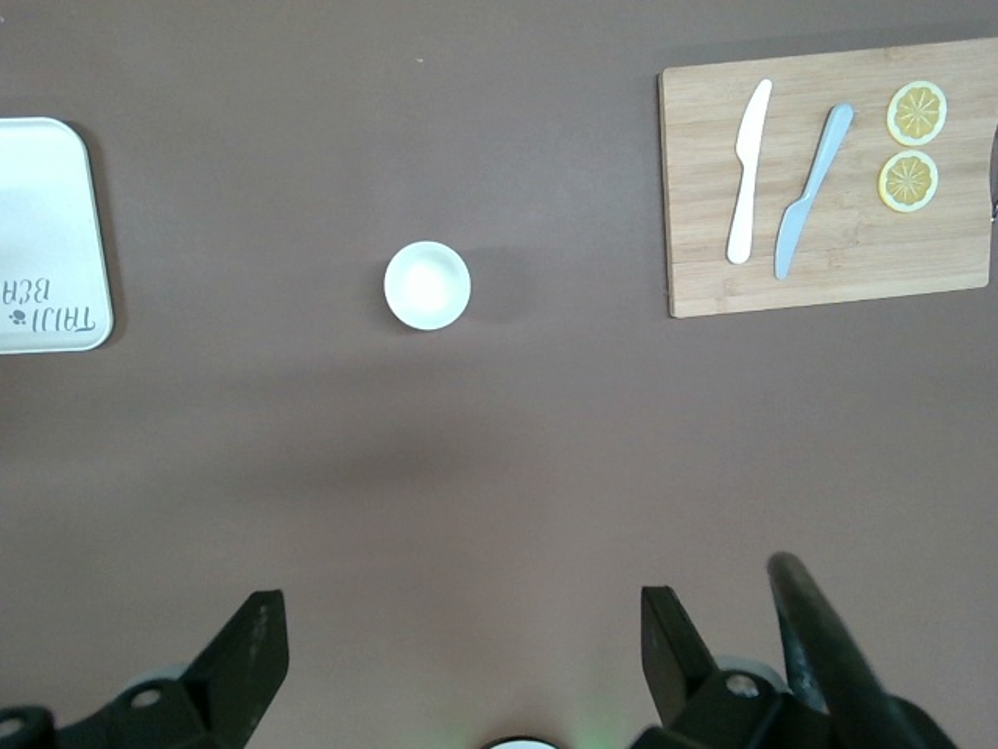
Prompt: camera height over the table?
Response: 0.619 meters.

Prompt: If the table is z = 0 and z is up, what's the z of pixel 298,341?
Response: 0.000 meters.

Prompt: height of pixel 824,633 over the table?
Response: 0.514 meters.

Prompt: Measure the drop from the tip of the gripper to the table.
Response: 0.468 meters.

